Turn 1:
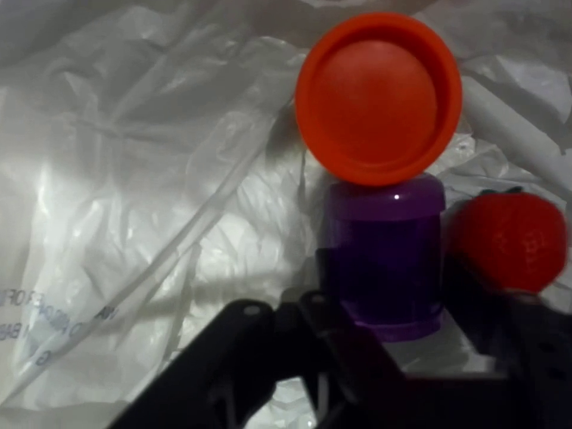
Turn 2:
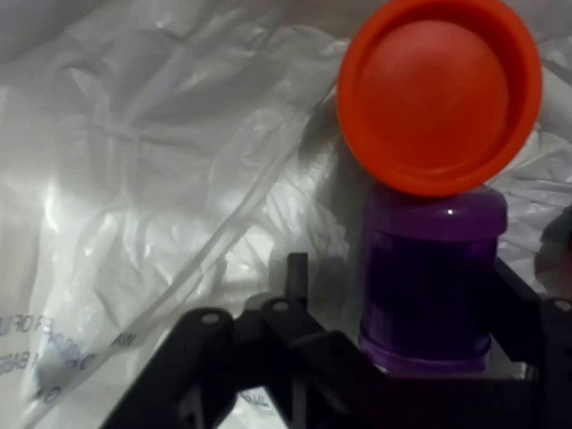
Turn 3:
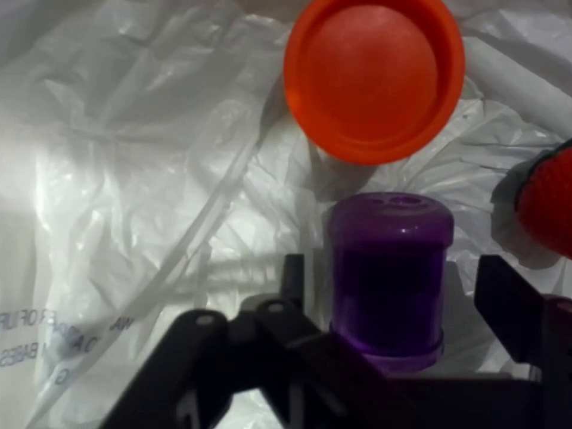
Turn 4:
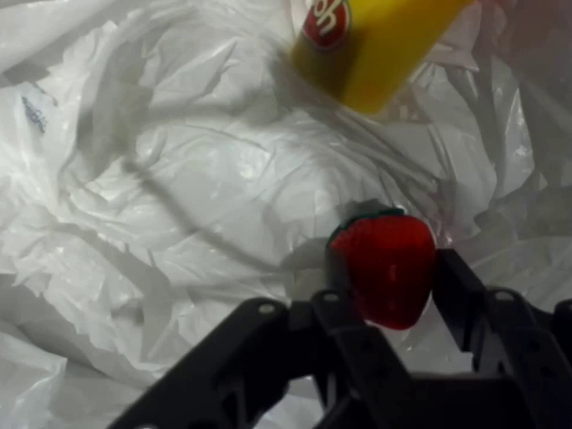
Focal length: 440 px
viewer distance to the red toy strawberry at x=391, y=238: 0.15 metres
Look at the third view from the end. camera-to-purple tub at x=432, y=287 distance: 0.13 metres
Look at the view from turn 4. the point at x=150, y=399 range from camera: 0.09 metres
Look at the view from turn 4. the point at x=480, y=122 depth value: 0.16 metres
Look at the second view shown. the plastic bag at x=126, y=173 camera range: 0.15 metres
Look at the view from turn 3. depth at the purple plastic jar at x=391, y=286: 0.14 metres
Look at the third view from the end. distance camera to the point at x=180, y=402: 0.09 metres
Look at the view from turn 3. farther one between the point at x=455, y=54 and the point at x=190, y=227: the point at x=190, y=227
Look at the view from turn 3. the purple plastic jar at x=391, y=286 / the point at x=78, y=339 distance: 0.13 metres
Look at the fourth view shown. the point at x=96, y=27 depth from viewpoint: 0.15 metres
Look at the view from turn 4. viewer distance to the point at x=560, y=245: 0.17 metres
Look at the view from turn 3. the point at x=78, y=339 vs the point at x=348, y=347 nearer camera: the point at x=348, y=347
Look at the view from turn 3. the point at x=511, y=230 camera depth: 0.18 metres
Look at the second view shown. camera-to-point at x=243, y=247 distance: 0.16 metres
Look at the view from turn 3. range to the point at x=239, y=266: 0.18 metres
